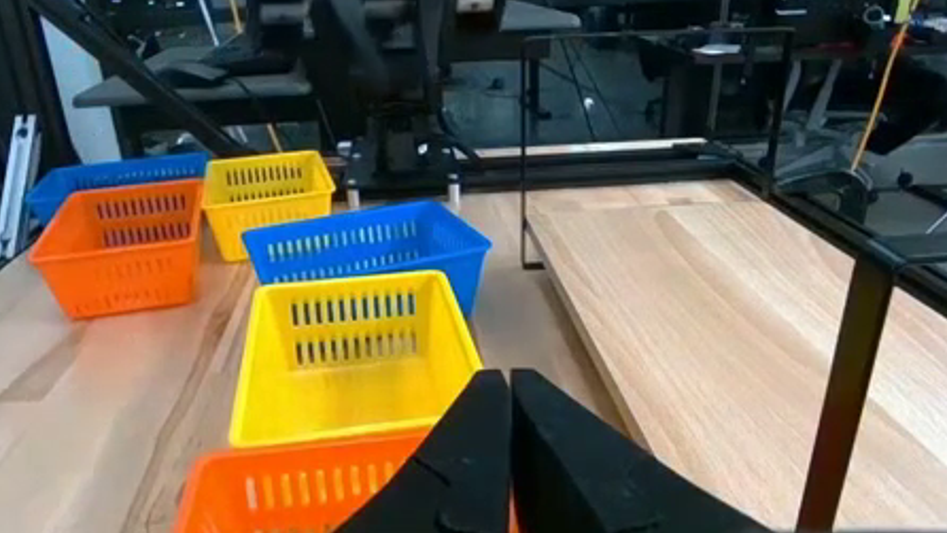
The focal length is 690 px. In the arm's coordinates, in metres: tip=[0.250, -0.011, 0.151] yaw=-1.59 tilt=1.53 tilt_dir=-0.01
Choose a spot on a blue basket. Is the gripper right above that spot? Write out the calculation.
Blue basket: at (406, 236)
Where the gripper would land: below the image
Gap right in the image ≈ -0.043 m
Gap up in the image ≈ 0.401 m
Image right, in the arm's axes = (cos(yaw), sin(yaw)) = (cos(-1.59), sin(-1.59)) = (-0.019, -1.000)
Image up, in the arm's axes = (-sin(yaw), cos(yaw)) = (1.000, -0.019)
Move = gap right · image right + gap up · image up = -0.043 · (-0.019, -1.000) + 0.401 · (1.000, -0.019) = (0.402, 0.035) m
New position = tip + move = (0.250, -0.011) + (0.402, 0.035) = (0.652, 0.024) m
Length of the move = √(0.402² + 0.035²) = 0.404 m
Lined up (within 0.02 m)? 0.404 ≥ 0.02, so no
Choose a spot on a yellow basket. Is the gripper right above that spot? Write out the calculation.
Yellow basket: at (359, 366)
Where the gripper would land: below the image
Gap right in the image ≈ -0.067 m
Gap up in the image ≈ 0.283 m
Image right, in the arm's axes = (cos(yaw), sin(yaw)) = (cos(-1.59), sin(-1.59)) = (-0.019, -1.000)
Image up, in the arm's axes = (-sin(yaw), cos(yaw)) = (1.000, -0.019)
Move = gap right · image right + gap up · image up = -0.067 · (-0.019, -1.000) + 0.283 · (1.000, -0.019) = (0.284, 0.062) m
New position = tip + move = (0.250, -0.011) + (0.284, 0.062) = (0.534, 0.051) m
Length of the move = √(0.284² + 0.062²) = 0.291 m
Lined up (within 0.02 m)? 0.291 ≥ 0.02, so no
